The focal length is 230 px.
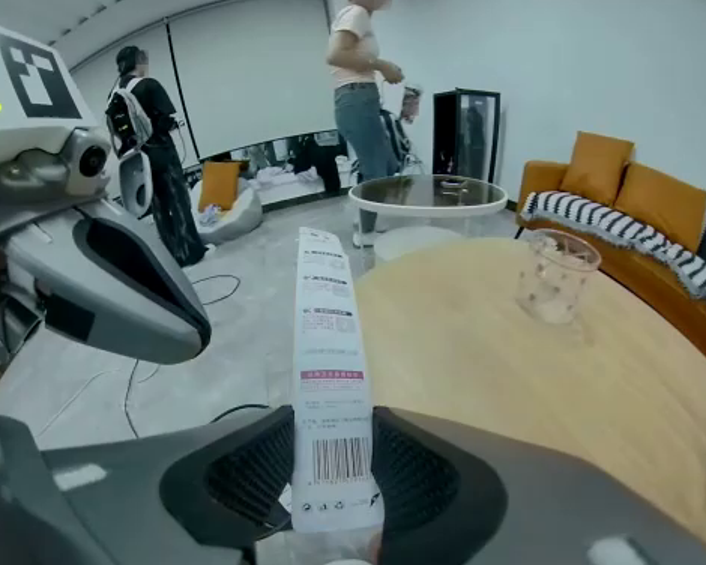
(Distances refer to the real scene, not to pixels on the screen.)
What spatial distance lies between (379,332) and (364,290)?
3.35 inches

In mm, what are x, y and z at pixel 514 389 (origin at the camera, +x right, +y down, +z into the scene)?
(156, 99, 180)

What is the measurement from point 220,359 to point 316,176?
2337 mm

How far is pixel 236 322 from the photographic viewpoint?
98.1cm

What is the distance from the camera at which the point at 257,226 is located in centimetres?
218.3

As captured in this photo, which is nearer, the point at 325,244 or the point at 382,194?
the point at 325,244

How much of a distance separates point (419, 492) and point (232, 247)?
2081mm

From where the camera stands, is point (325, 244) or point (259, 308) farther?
point (259, 308)

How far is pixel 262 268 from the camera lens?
141.6 cm

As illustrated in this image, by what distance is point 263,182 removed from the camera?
7.938 ft

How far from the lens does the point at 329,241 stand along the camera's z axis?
0.568 ft

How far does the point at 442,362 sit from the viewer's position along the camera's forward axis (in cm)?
21.7

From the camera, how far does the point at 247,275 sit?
135.3 centimetres

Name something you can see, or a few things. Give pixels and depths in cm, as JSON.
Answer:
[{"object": "long white printed paper strip", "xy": [325, 373], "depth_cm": 10.9}]

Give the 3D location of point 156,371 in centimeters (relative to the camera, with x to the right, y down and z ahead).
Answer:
(-84.9, 37.8, 74.5)

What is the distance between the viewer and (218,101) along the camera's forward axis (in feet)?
6.352

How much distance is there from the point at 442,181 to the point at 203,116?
2.686 m

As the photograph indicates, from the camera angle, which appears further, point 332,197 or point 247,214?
point 332,197
